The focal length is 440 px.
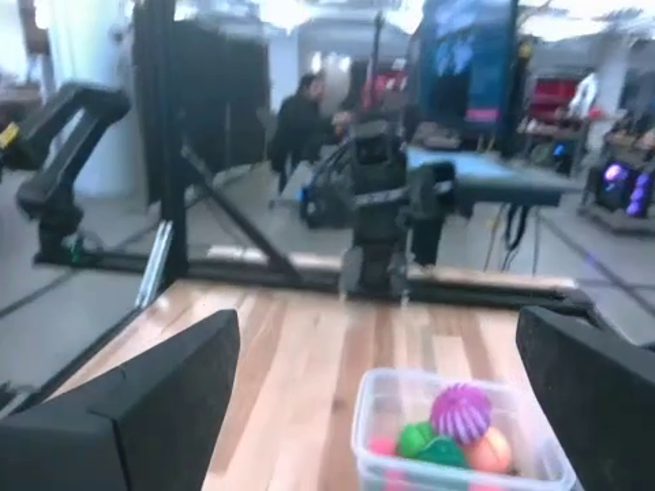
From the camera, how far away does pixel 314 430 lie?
47.6 centimetres

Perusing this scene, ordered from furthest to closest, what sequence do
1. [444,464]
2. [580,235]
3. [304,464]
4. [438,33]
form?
1. [580,235]
2. [438,33]
3. [304,464]
4. [444,464]

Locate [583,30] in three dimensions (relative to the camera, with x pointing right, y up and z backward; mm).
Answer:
(2416, 2029, -4118)

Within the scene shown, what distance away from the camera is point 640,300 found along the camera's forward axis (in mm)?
2802

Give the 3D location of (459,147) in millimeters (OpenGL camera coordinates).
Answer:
(454, 335, -1520)

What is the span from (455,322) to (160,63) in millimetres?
620

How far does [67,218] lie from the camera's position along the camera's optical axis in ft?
2.703

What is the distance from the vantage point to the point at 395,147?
0.525m

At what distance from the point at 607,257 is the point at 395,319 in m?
3.540

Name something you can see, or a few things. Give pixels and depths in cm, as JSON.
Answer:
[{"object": "spiky purple ball", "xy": [460, 409], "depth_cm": 38.3}]

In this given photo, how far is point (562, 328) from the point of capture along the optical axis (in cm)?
8.8

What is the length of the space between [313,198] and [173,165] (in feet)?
1.077

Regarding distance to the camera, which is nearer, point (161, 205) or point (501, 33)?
point (161, 205)

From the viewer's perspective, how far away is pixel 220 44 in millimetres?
3761

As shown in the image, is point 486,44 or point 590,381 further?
point 486,44

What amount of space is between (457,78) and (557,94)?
387.1 cm

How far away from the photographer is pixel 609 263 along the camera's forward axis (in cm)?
335.7

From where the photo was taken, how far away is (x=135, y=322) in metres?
0.668
